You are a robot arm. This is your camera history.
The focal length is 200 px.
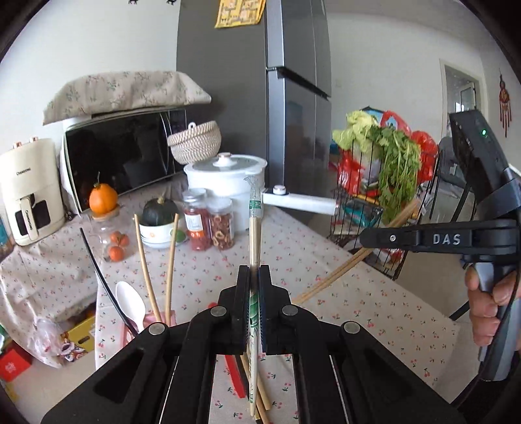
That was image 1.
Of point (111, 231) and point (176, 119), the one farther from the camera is point (176, 119).
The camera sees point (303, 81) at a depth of 74 cm.
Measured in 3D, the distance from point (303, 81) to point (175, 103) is 57 cm.
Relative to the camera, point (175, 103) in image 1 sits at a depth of 57 cm.
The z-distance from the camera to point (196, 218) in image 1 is 45 cm.
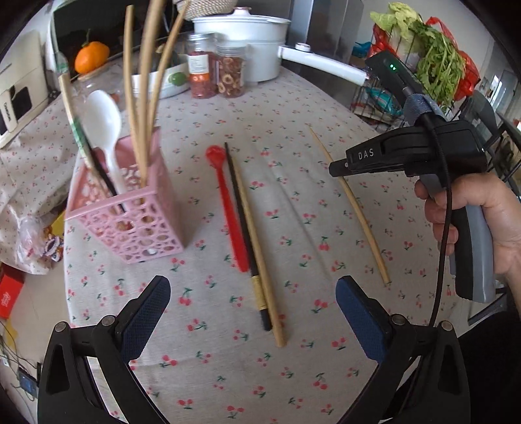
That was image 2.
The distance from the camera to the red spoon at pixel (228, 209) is 22 cm.
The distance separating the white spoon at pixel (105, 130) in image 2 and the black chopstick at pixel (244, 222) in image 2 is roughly 17 cm.
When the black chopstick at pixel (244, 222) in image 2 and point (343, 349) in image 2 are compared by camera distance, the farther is the black chopstick at pixel (244, 222) in image 2.
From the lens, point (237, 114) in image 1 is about 74 cm away.
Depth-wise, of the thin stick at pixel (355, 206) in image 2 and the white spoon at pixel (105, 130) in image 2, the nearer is the white spoon.
